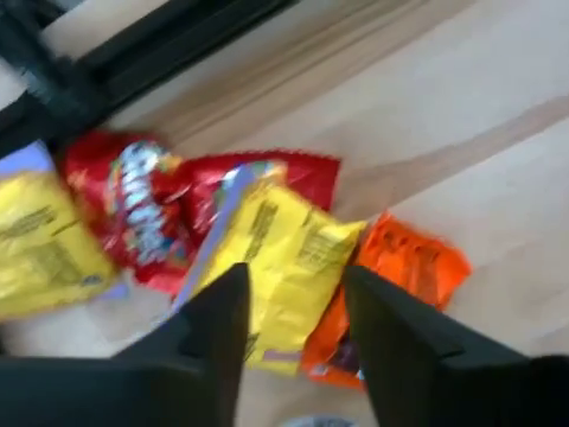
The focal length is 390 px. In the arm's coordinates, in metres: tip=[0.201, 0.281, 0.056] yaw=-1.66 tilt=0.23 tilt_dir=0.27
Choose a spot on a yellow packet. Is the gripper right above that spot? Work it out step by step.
Yellow packet: pixel (288, 256)
Spot straight below the gripper: (301, 257)
Gap right in the image ≈ -0.004 m
Gap up in the image ≈ 0.000 m
Image right, in the arm's axes = (cos(yaw), sin(yaw)) = (cos(-1.66), sin(-1.66)) = (-0.089, -0.996)
Image up, in the arm's axes = (-sin(yaw), cos(yaw)) = (0.996, -0.089)
Move = gap right × image right + gap up × image up = -0.004 × (-0.089, -0.996) + 0.000 × (0.996, -0.089) = (0.000, 0.004) m
Target = tip + move = (0.201, 0.281) + (0.000, 0.004) = (0.201, 0.285) m
Distance to move = √(0.000² + 0.004²) = 0.004 m
Lined up (within 0.02 m)? 0.004 < 0.02, so yes
